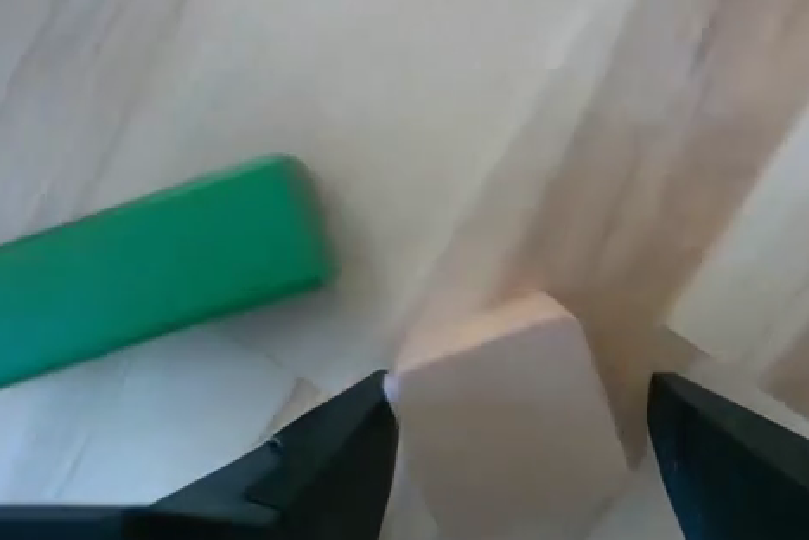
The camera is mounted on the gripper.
Which of the tan block @ x=507, y=411 and the green bar @ x=118, y=276 is closer to the fingertips? Reply in plain English.
It's the tan block.
